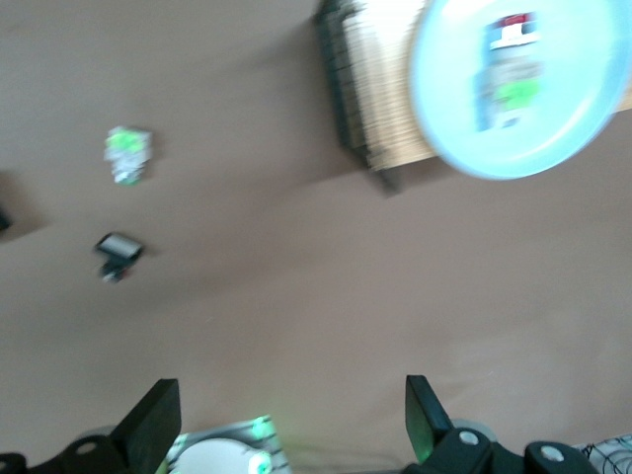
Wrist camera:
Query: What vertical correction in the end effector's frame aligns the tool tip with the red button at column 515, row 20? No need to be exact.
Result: up by 228 mm
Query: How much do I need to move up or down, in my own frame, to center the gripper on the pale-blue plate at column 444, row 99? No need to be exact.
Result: up by 167 mm
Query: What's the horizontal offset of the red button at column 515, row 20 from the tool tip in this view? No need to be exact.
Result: right by 169 mm
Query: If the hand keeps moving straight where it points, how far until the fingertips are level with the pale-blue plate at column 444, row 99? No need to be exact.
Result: approx. 171 mm
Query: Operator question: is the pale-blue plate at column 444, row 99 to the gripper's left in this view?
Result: no
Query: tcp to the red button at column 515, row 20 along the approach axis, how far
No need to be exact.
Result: approx. 164 mm
